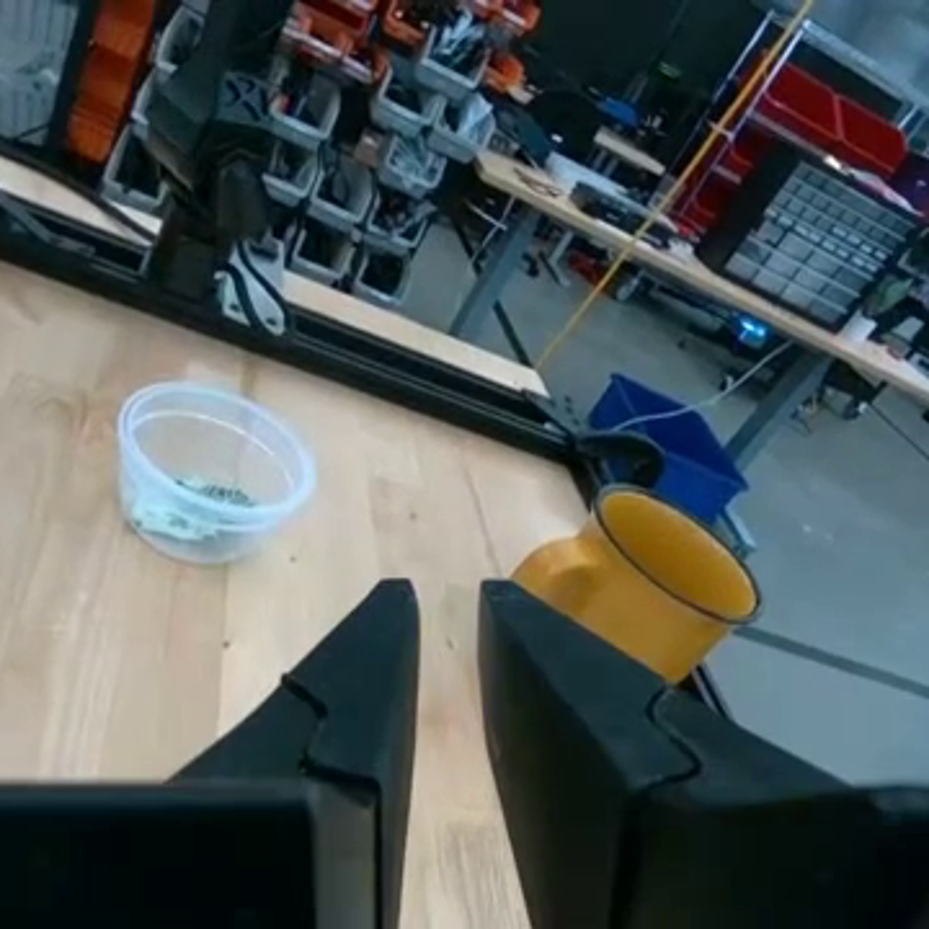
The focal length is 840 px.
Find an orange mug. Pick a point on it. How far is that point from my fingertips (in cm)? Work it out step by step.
Where the fingertips would meet: pixel (443, 610), depth ≈ 10.9 cm
Orange mug: pixel (643, 576), depth ≈ 44.1 cm
Ahead = object depth − fingertip depth = 44.1 − 10.9 = 33.2 cm
Right of the fingertips ≈ 13.8 cm
Down from the fingertips ≈ 3.9 cm
Distance = √(ahead² + right² + down²) = √(33.2² + 13.8² + 3.9²) = 36.2 cm
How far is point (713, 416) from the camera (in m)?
3.611
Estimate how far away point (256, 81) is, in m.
0.548
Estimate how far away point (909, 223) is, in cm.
239.0
